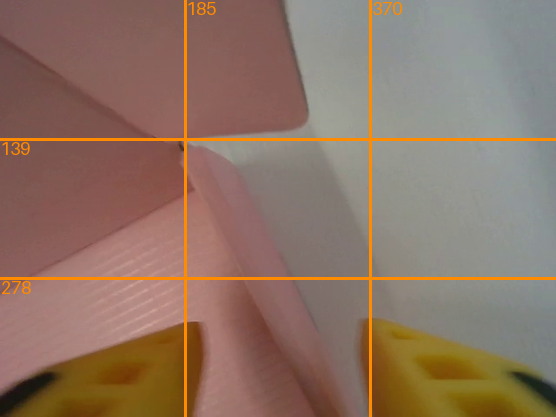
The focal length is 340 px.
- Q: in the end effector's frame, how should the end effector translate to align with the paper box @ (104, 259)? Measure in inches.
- Left by 2.6 inches; up by 0.1 inches
